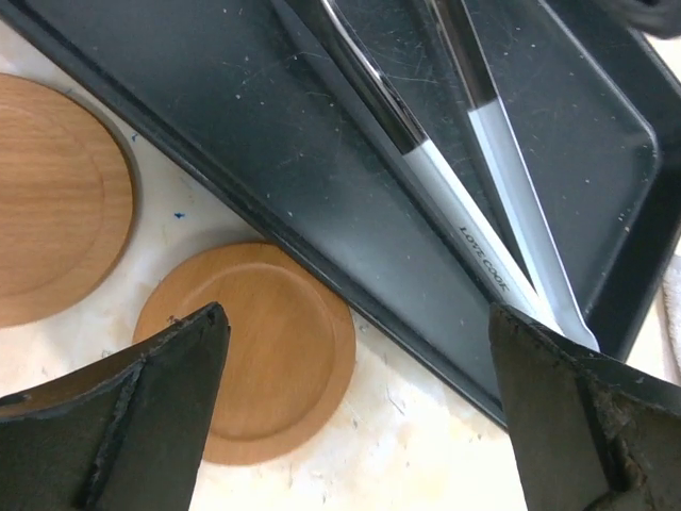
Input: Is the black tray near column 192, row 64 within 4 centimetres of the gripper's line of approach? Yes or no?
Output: No.
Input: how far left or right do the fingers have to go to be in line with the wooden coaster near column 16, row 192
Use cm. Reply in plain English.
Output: It comes to 12.4 centimetres to the left.
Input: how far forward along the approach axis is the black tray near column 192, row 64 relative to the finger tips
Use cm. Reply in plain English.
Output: Approx. 10.6 centimetres.
